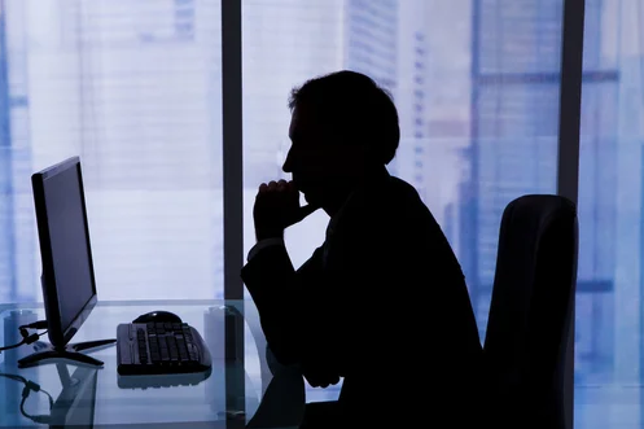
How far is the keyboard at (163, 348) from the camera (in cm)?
379.1
